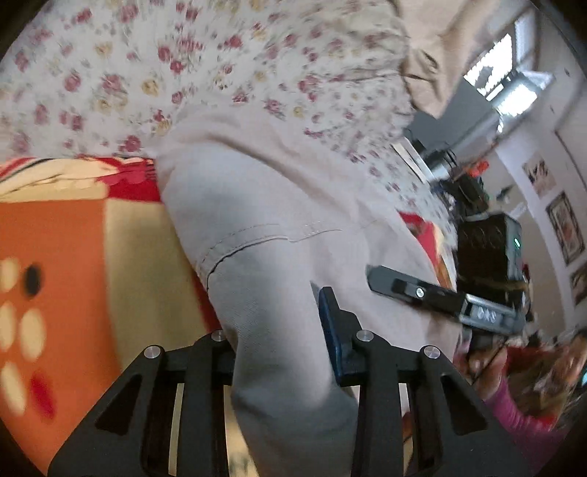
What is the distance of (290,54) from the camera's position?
0.304 metres

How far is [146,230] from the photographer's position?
20.3 centimetres

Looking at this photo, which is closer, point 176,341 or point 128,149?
point 176,341

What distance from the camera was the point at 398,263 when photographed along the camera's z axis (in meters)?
0.167

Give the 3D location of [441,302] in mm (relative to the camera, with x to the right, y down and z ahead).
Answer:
(108, 44, 132)

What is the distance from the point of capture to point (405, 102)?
54.3cm

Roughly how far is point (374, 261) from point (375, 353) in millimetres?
99

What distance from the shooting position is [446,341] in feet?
0.481

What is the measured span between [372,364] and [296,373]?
2.6cm

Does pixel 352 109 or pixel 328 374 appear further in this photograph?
pixel 352 109

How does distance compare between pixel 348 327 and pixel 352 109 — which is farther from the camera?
pixel 352 109

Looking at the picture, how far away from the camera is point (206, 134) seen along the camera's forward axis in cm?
14.3

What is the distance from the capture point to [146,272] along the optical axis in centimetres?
17.8

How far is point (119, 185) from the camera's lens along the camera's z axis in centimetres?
21.9

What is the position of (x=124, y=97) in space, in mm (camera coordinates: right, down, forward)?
(-207, -180, 183)

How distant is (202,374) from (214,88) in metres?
0.335

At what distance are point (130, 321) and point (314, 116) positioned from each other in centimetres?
43.1
